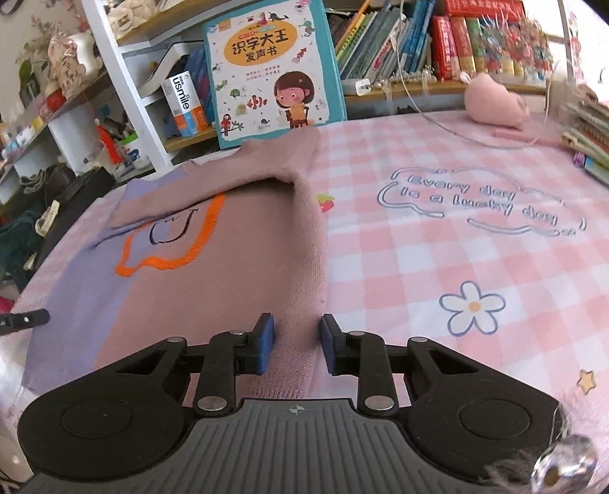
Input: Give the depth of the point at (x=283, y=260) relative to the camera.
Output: 21.6 cm
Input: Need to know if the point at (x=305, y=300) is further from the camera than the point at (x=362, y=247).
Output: No
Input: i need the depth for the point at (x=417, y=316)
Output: 15.8 cm
